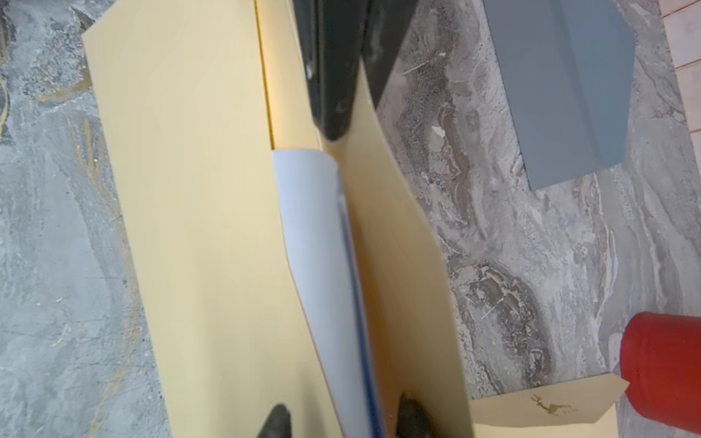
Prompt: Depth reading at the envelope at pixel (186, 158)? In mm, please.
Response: 152 millimeters

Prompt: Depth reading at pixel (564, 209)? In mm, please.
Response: 365 millimeters

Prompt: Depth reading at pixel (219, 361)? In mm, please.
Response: 159 millimeters

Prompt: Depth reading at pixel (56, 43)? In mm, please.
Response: 207 millimeters

